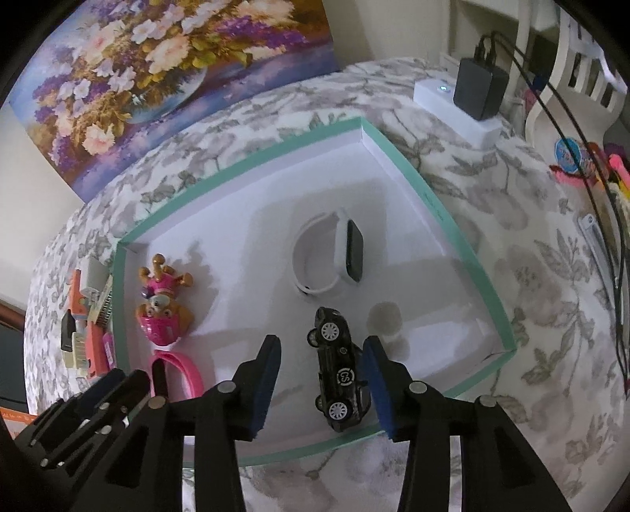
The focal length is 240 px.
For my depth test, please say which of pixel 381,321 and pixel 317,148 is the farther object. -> Pixel 317,148
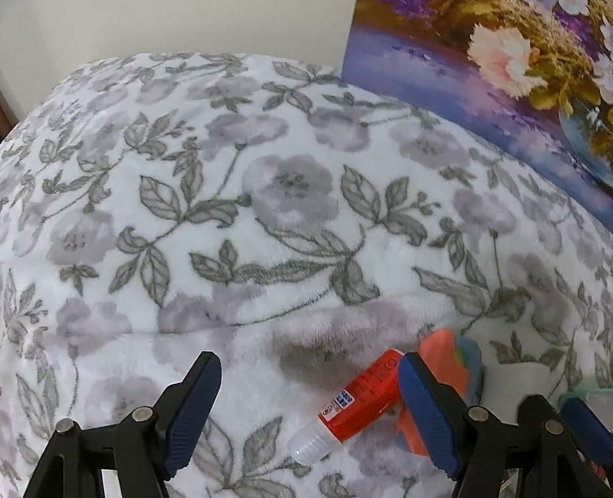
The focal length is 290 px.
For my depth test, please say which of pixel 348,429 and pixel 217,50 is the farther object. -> Pixel 217,50
